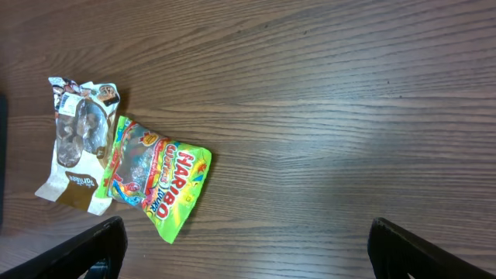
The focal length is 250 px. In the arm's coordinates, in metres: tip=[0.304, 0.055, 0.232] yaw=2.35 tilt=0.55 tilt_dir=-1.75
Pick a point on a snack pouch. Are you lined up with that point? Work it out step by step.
Snack pouch: pixel (157, 167)
Where the gripper would land: (309, 167)
Error right in the picture ≈ -0.218 m
Error up in the picture ≈ -0.007 m
Picture right, in the arm's axes = (cos(yaw), sin(yaw)) = (cos(2.35), sin(2.35)) = (-0.703, 0.711)
Picture up, in the arm's axes = (-sin(yaw), cos(yaw)) = (-0.711, -0.703)
Move = error right × picture right + error up × picture up = -0.218 × (-0.703, 0.711) + (-0.007) × (-0.711, -0.703) = (0.158, -0.150) m
New position = tip + move = (0.304, 0.055) + (0.158, -0.150) = (0.462, -0.095) m
Length of the move = √(0.158² + (-0.150)²) = 0.218 m
Lined up (within 0.02 m)? 0.218 ≥ 0.02, so no
